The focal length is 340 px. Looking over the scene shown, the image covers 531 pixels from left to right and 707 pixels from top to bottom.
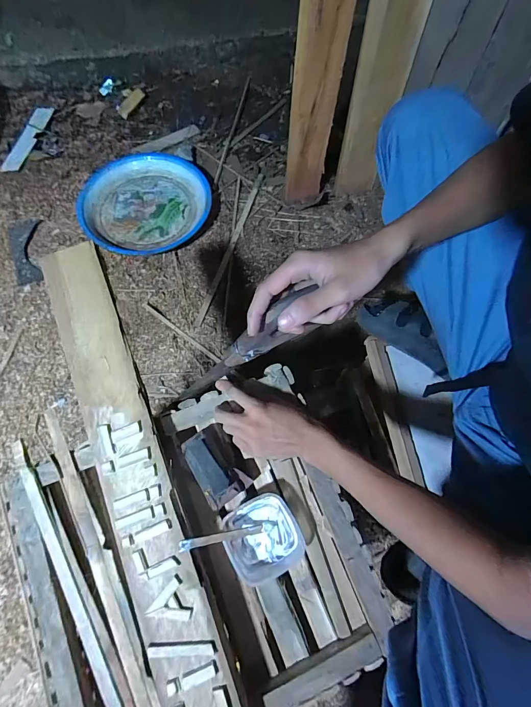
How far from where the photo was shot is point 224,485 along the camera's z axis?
45.1 centimetres

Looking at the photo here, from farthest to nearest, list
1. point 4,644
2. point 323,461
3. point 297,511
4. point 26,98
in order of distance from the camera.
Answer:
point 26,98 → point 4,644 → point 297,511 → point 323,461

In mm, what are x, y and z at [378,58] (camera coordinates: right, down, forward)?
(254, -663, 757)

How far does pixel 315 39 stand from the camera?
700 millimetres

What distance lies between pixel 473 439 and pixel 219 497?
1.180 feet

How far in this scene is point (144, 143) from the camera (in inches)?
46.71

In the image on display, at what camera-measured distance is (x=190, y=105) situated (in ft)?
4.035

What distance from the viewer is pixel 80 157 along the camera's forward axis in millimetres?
1139

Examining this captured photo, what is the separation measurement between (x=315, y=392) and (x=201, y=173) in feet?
2.609

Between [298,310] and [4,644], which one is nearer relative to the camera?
[298,310]

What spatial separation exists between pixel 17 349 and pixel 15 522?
0.636 meters

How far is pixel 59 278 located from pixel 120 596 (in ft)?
1.438

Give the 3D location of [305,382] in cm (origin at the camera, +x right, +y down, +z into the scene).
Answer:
(10.7, 7.8, 91.5)

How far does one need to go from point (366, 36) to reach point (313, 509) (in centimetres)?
93.8

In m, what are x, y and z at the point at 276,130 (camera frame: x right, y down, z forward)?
(0.039, -0.800, 1.208)

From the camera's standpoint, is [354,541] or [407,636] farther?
[354,541]

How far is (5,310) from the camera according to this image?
94.3 centimetres

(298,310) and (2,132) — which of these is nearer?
(298,310)

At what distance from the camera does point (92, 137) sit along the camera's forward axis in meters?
1.198

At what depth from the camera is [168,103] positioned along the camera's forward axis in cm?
122.9

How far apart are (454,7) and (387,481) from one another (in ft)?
3.137

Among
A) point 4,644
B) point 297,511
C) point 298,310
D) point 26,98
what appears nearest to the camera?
point 298,310

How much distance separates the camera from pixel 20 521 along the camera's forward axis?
0.439 m
